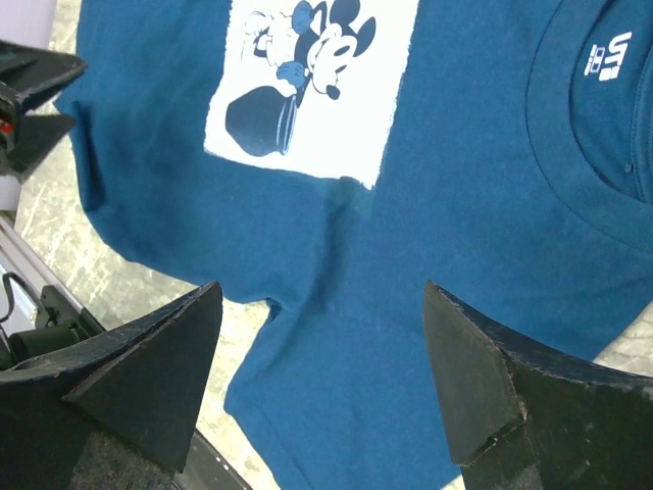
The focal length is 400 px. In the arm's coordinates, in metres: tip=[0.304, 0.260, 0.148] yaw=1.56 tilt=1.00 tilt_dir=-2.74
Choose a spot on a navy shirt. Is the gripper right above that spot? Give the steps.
Navy shirt: at (322, 157)
Spot straight below the gripper: (435, 272)
Offset right in the picture ≈ -0.086 m
Offset up in the picture ≈ 0.084 m
Picture right, in the arm's axes = (cos(yaw), sin(yaw)) = (cos(1.56), sin(1.56)) = (0.011, 1.000)
Picture up, in the arm's axes = (-sin(yaw), cos(yaw)) = (-1.000, 0.011)
Move = offset right × picture right + offset up × picture up = -0.086 × (0.011, 1.000) + 0.084 × (-1.000, 0.011) = (-0.085, -0.085) m
Target = tip + move = (0.304, 0.260) + (-0.085, -0.085) = (0.219, 0.175) m
Length of the move = √((-0.085)² + (-0.085)²) = 0.120 m
Lined up (within 0.02 m)? 0.120 ≥ 0.02, so no
